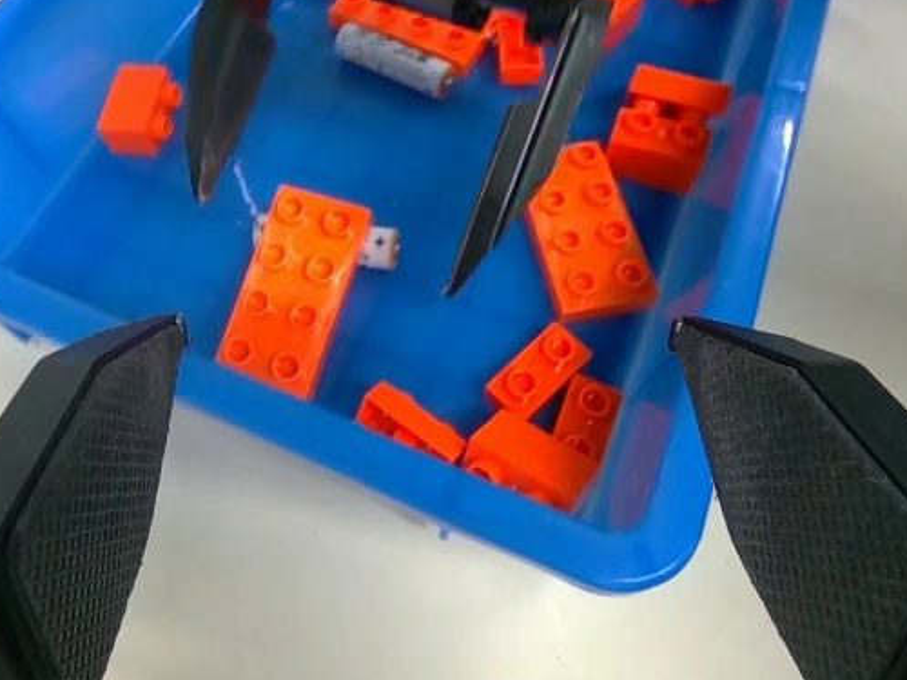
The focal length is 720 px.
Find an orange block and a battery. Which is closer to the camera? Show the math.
Orange block: pixel (298, 280), depth ≈ 21.0 cm
Battery: pixel (387, 57), depth ≈ 25.8 cm
Depths: 21.0 < 25.8
Closer: orange block
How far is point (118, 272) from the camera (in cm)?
23.5
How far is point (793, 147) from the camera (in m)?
0.176
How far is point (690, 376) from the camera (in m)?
0.098
